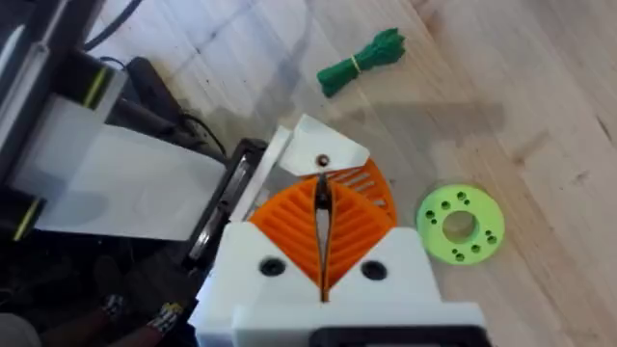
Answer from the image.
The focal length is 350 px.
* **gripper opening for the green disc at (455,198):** 9.0 cm
